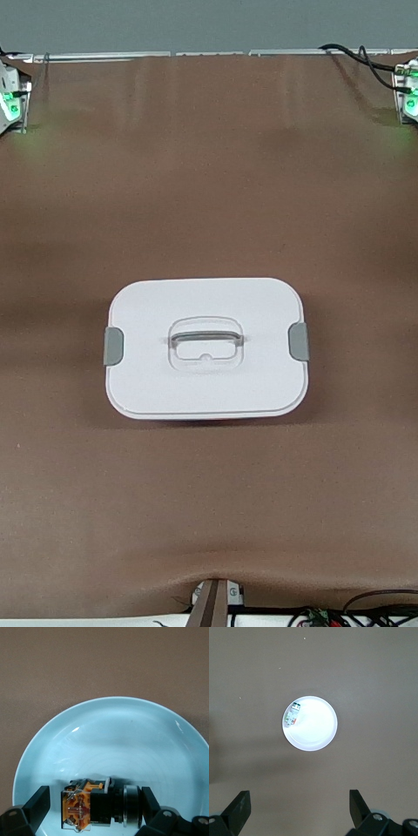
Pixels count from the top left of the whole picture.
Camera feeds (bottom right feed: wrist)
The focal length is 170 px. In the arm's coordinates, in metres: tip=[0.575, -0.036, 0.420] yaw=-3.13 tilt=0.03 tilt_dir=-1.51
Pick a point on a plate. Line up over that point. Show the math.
Plate: at (316, 731)
Spot straight below the gripper: (306, 739)
Error right in the image: about 0.033 m
Error up in the image: about 0.027 m
Image right, in the arm's axes = (cos(yaw), sin(yaw)) = (cos(-3.13), sin(-3.13)) = (-1.000, -0.012)
Image up, in the arm's axes = (-sin(yaw), cos(yaw)) = (0.012, -1.000)
Move = error right * image right + error up * image up = 0.033 * (-1.000, -0.012) + 0.027 * (0.012, -1.000) = (-0.033, -0.027) m
New position = tip + move = (0.575, -0.036) + (-0.033, -0.027) = (0.542, -0.063) m
Length of the move = sqrt((-0.033)^2 + (-0.027)^2) = 0.043 m
Lined up already (within 0.02 m)? 0.043 >= 0.02, so no
